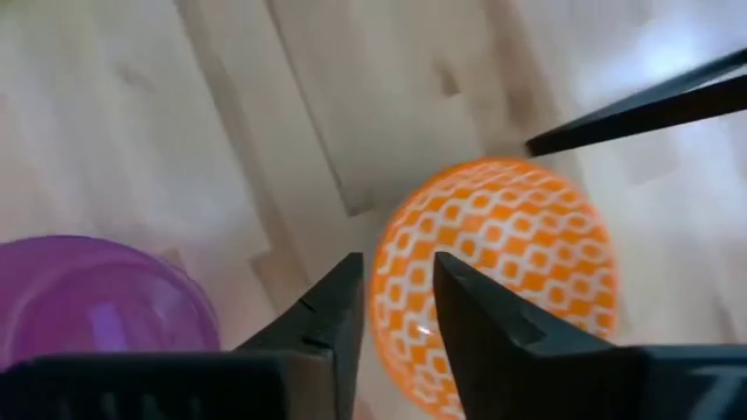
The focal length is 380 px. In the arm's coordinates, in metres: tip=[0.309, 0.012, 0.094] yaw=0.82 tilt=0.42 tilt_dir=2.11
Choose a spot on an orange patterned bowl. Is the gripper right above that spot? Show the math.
Orange patterned bowl: pixel (498, 214)
Going straight down, the gripper lands at: (367, 250)
Offset right in the image ≈ 0.056 m
Offset up in the image ≈ 0.019 m
Image right, in the arm's axes = (cos(yaw), sin(yaw)) = (cos(0.82), sin(0.82)) = (0.682, 0.731)
Image up, in the arm's axes = (-sin(yaw), cos(yaw)) = (-0.731, 0.682)
Move = offset right · image right + offset up · image up = 0.056 · (0.682, 0.731) + 0.019 · (-0.731, 0.682) = (0.024, 0.054) m
Target = tip + move = (0.309, 0.012) + (0.024, 0.054) = (0.333, 0.066) m
Length of the move = √(0.024² + 0.054²) = 0.059 m
Lined up (within 0.02 m)? 0.059 ≥ 0.02, so no
